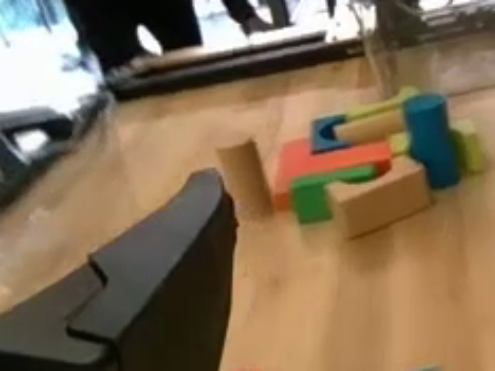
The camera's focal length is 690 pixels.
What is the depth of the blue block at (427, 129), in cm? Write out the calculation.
Actual size ≈ 6.0 cm
Edges: (421, 94), (438, 187)
Apparent size = √((438 − 421)² + (187 − 94)²) = 95 px
Distance = focal length × actual size / apparent size = 690 × 6.0 / 95 = 43.6 cm
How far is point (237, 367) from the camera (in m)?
0.335
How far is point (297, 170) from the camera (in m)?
0.464
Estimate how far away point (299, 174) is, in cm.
45.6
